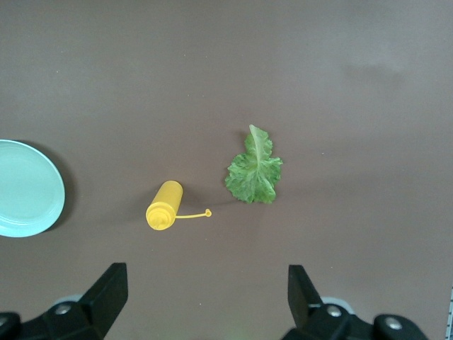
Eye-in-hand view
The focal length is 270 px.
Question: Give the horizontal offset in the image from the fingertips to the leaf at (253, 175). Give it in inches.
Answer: 2.6 inches to the right.

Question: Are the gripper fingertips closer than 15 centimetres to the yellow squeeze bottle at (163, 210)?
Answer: no

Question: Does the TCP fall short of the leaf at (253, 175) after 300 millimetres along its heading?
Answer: yes

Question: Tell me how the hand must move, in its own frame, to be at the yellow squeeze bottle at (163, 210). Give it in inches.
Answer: 3.5 inches to the left; 1.3 inches down; 10.5 inches forward.

